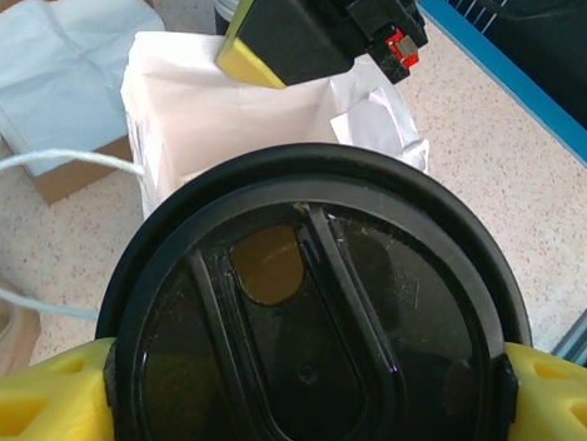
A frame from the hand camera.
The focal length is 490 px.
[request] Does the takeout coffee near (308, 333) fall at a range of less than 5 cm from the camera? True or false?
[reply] False.
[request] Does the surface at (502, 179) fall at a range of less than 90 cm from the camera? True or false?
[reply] True.
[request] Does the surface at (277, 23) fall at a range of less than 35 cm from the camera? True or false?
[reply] True.
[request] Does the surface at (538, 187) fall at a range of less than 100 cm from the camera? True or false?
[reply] True.
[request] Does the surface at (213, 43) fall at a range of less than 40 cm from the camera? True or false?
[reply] True.
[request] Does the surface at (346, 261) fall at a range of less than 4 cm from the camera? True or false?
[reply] False.
